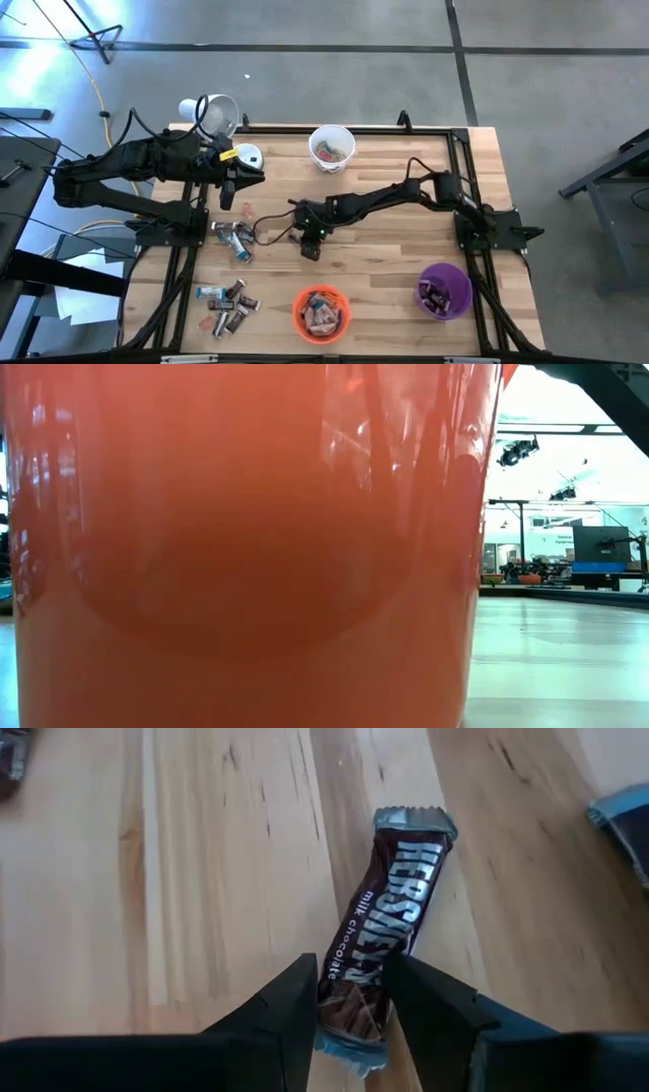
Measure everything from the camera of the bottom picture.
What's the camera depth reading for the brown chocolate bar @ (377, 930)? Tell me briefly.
Maybe 3.4 inches.
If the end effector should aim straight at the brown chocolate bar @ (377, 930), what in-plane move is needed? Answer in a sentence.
Slide 0.1 inches right and 0.8 inches up.
